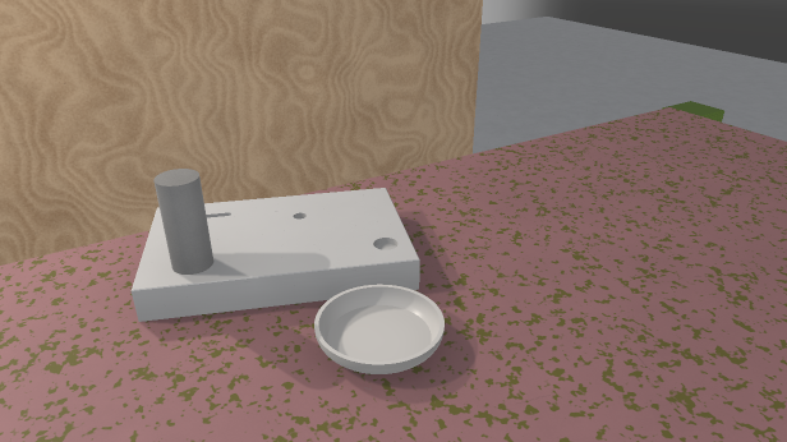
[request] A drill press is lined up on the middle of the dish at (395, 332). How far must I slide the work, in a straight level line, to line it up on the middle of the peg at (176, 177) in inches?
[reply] 4.3 inches.
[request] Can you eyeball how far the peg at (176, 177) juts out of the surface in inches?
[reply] 2.0 inches.
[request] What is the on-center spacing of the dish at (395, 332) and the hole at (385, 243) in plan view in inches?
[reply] 2.4 inches.
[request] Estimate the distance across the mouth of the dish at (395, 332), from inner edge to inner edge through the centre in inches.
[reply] 2.3 inches.
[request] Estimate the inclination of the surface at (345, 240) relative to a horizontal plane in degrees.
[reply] 0 degrees.
